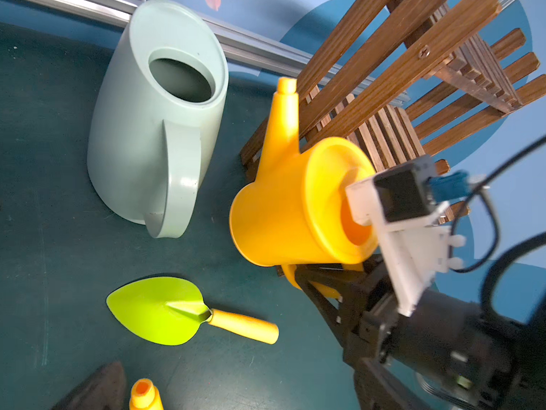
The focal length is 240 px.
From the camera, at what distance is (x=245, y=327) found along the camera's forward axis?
28.1cm

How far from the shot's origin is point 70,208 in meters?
0.232

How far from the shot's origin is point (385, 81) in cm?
23.1

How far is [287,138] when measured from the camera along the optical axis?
22.2cm

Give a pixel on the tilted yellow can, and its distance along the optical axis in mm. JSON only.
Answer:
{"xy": [287, 217], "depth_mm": 189}

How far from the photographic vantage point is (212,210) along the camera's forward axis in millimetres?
336

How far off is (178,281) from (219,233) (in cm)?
8.7

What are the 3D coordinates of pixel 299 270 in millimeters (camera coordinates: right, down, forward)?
(24, 59, 232)

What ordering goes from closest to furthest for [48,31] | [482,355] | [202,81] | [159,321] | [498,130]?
[482,355] < [202,81] < [159,321] < [48,31] < [498,130]

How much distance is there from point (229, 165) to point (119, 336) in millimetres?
258

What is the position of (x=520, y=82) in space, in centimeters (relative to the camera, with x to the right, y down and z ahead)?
(33.7, -15.8, 39.3)

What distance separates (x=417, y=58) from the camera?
213mm

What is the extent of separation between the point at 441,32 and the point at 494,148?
561 millimetres

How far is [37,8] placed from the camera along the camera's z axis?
25.3 centimetres

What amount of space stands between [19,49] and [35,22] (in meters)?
0.037

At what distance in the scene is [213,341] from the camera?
0.276 metres

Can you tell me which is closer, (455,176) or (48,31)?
(455,176)

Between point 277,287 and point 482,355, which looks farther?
point 277,287
